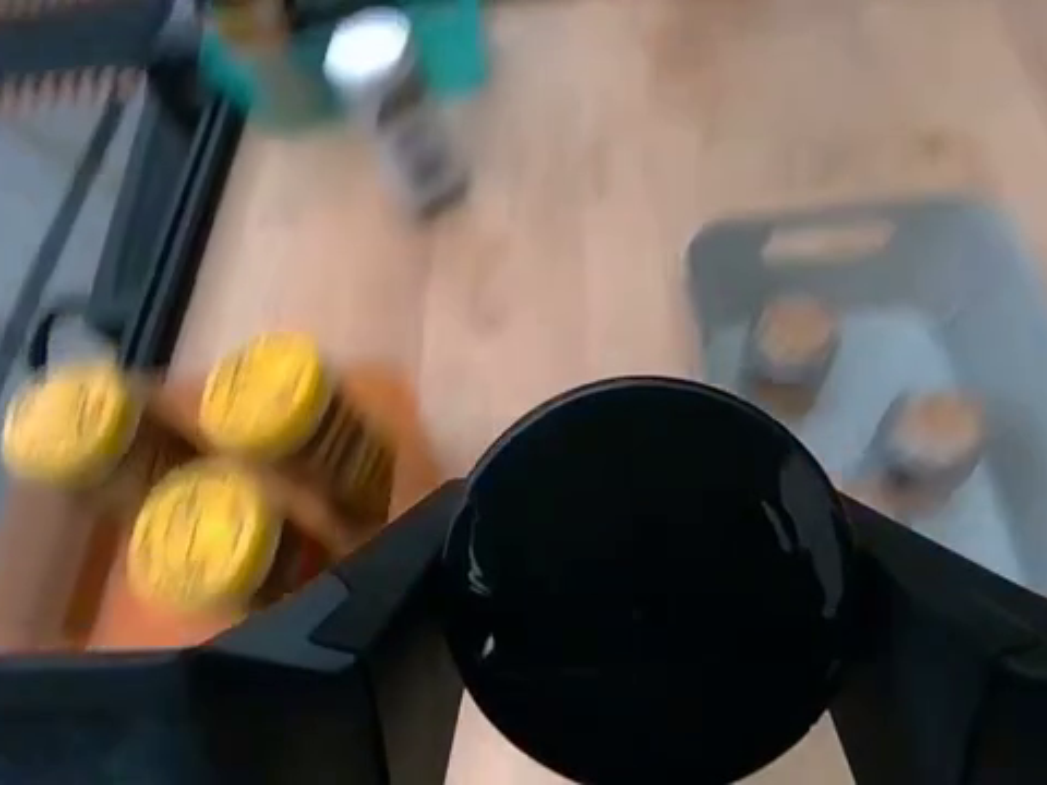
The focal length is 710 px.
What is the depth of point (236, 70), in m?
0.464
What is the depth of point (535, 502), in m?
0.080
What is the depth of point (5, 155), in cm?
192.7
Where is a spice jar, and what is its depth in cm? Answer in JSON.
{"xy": [280, 415], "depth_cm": 25.8}
